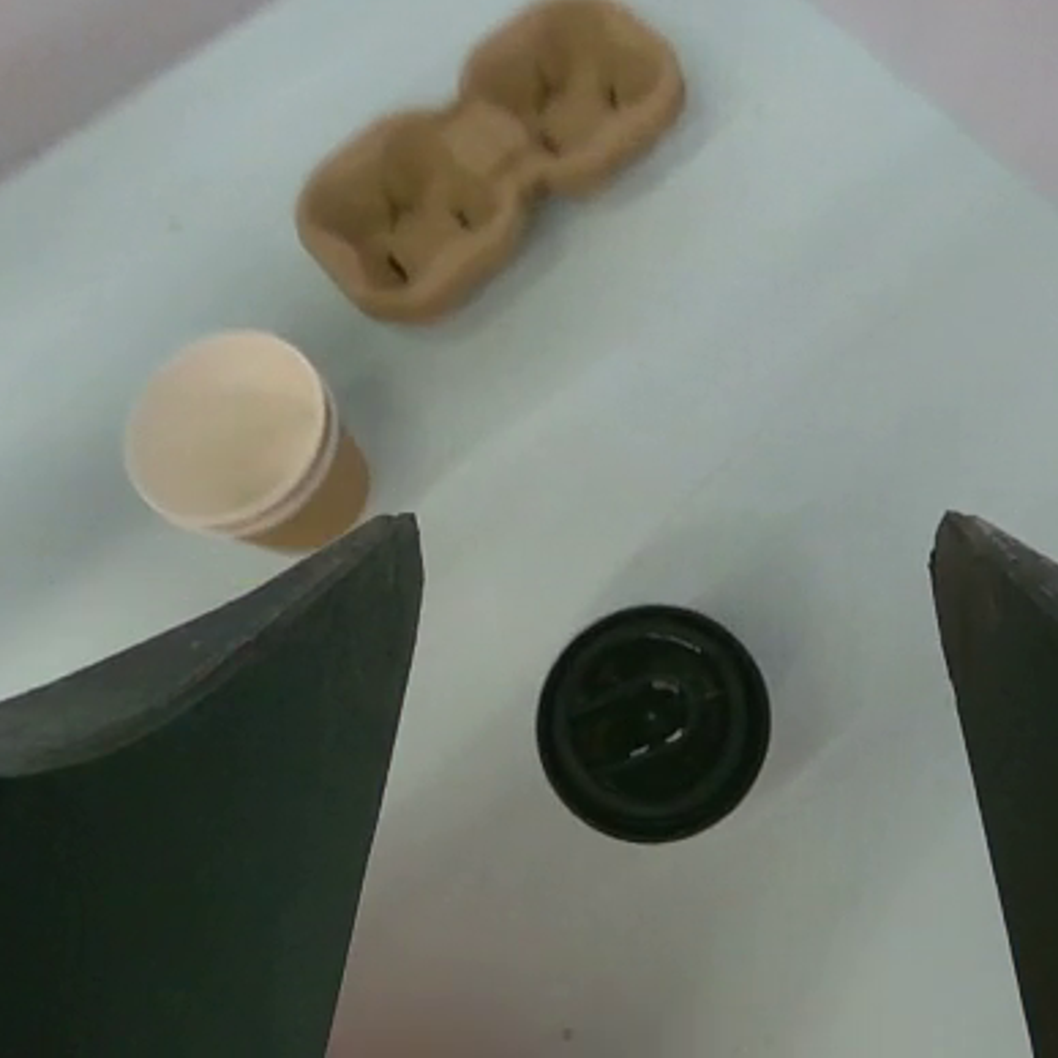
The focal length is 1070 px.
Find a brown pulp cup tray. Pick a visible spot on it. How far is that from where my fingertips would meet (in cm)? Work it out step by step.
Where the fingertips would meet: at (674, 531), depth ≈ 14.9 cm
Brown pulp cup tray: at (413, 214), depth ≈ 57.2 cm
Forward = object depth − fingertip depth = 57.2 − 14.9 = 42.3 cm
Right of the fingertips ≈ -14.4 cm
Down from the fingertips ≈ -12.2 cm
Distance = √(forward² + right² + down²) = √(42.3² + (-14.4)² + (-12.2)²) = 46.3 cm
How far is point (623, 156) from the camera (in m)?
0.610
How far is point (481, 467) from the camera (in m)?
0.546
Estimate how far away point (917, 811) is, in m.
0.469
